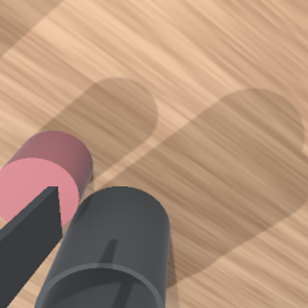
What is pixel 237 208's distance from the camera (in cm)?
33.1

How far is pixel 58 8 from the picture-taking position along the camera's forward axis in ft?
0.931

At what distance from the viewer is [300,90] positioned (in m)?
0.293

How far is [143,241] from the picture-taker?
0.918 ft

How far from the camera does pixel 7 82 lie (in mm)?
305
